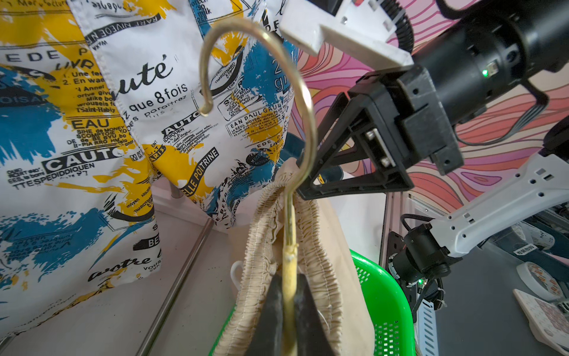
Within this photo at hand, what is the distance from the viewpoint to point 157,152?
254 millimetres

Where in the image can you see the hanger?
[289,222]

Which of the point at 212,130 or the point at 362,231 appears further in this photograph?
the point at 362,231

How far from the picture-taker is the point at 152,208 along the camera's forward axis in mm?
275

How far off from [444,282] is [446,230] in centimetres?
22.3

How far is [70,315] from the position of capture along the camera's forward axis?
0.292 meters

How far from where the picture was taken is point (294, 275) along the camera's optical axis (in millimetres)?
83

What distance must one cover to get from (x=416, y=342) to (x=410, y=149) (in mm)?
432

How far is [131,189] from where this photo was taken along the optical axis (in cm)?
24.2

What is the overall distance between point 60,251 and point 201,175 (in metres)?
0.167

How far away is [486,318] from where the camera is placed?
458 millimetres

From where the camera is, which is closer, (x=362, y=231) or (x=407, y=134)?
(x=407, y=134)

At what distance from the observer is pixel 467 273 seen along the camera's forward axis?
1.738 feet

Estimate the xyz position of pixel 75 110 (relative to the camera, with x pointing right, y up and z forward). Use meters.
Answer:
(-0.183, 0.053, 0.173)

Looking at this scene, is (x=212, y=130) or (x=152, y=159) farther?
(x=212, y=130)

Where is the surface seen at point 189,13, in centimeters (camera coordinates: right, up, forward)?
(-9.5, 14.8, 19.5)

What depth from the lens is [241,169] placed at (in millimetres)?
388

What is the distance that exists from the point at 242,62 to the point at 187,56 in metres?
0.083
